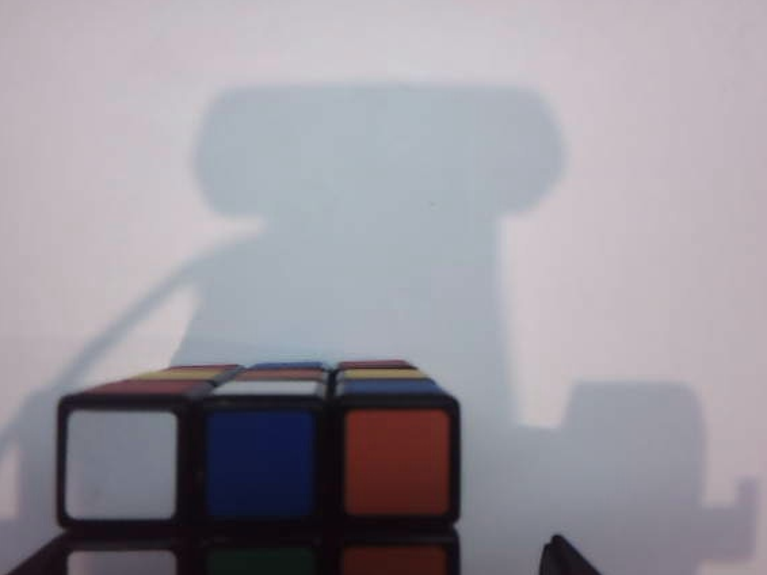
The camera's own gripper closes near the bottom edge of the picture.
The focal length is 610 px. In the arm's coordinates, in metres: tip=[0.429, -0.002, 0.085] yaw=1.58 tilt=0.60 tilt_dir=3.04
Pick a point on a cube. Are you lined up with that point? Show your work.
Cube: pixel (262, 497)
Spot straight below the gripper: (316, 558)
Error right in the picture ≈ -0.007 m
Error up in the picture ≈ 0.012 m
Picture right, in the arm's axes = (cos(yaw), sin(yaw)) = (cos(1.58), sin(1.58)) = (-0.009, 1.000)
Picture up, in the arm's axes = (-sin(yaw), cos(yaw)) = (-1.000, -0.009)
Move = error right * picture right + error up * picture up = -0.007 * (-0.009, 1.000) + 0.012 * (-1.000, -0.009) = (-0.012, -0.007) m
Target = tip + move = (0.429, -0.002) + (-0.012, -0.007) = (0.417, -0.009) m
Distance to move = sqrt((-0.012)^2 + (-0.007)^2) = 0.014 m
Lined up (within 0.02 m)? 0.014 < 0.02, so yes
